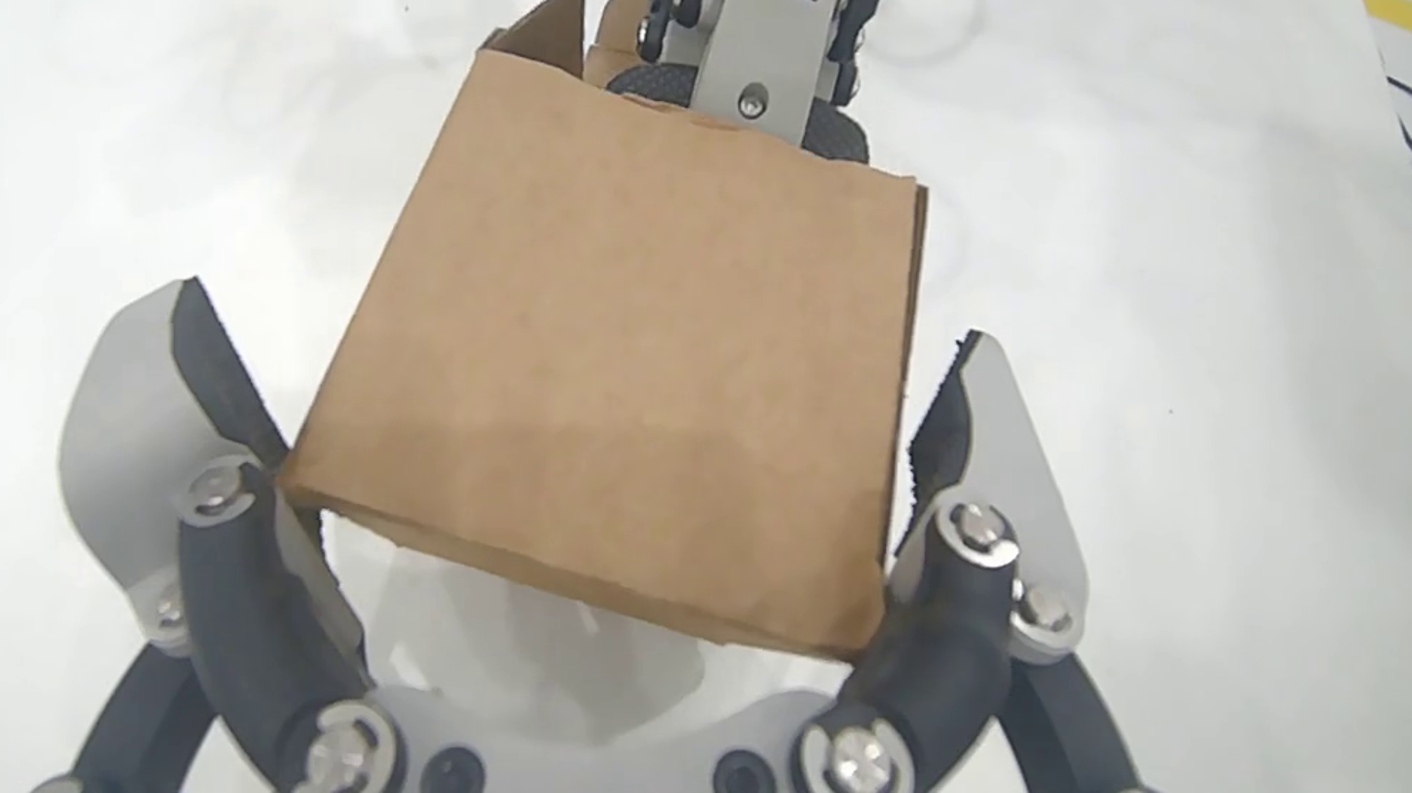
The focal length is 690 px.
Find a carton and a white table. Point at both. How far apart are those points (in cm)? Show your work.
Carton: at (647, 279), depth ≈ 10.6 cm
White table: at (23, 137), depth ≈ 19.6 cm
Gap across the image ≈ 18.7 cm
Depth gap = 19.6 - 10.6 = 9.0 cm
Distance = √(gap across the image² + depth gap²) = √(18.7² + 9.0²) = 20.8 cm
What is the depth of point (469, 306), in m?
0.103
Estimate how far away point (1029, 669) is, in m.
0.076
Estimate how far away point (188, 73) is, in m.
0.211
